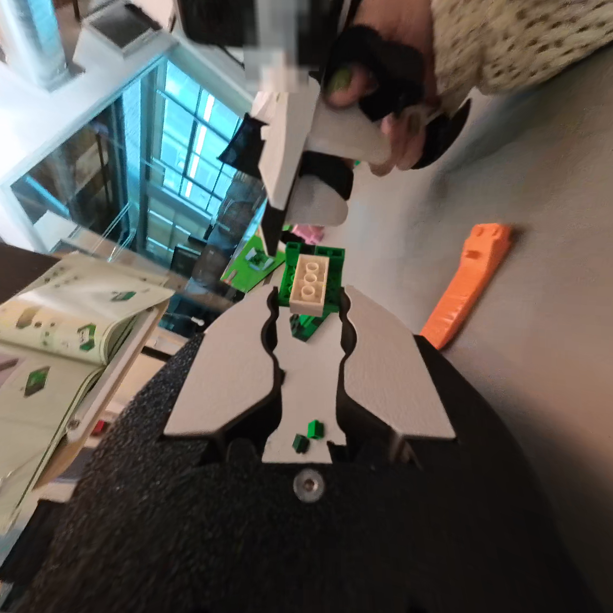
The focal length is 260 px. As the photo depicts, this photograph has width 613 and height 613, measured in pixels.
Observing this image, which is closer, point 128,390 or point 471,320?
point 471,320

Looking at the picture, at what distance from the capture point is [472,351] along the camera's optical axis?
0.395ft

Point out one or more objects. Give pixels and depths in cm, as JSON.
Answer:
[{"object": "orange brick separator", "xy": [464, 285], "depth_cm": 13.3}, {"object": "green lego assembly", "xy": [334, 265], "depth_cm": 13.8}, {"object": "white three-stud brick", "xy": [310, 285], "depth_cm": 12.4}, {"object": "open instruction booklet", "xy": [66, 331], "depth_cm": 35.6}, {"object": "grey table", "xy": [530, 232], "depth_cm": 12.3}]

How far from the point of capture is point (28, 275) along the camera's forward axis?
0.426 m

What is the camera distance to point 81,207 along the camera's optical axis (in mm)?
4021

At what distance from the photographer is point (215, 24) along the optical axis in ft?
0.524

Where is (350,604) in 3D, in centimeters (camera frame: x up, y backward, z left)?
(-4.3, -3.7, -0.6)

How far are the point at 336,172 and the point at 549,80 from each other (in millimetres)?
136

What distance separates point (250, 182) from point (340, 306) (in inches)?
165.84

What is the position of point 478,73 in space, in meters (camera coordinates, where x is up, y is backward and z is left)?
(0.142, -0.156, -0.105)

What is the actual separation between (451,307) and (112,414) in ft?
8.254

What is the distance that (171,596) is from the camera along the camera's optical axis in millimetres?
38

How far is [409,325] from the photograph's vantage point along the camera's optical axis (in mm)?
160

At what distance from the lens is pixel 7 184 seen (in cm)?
207.2

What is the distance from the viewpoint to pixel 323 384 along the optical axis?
0.679ft

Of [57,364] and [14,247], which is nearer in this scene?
[57,364]

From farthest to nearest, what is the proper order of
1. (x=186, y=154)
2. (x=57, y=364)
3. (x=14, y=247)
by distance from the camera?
(x=186, y=154)
(x=14, y=247)
(x=57, y=364)

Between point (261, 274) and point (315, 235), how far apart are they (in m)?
0.229
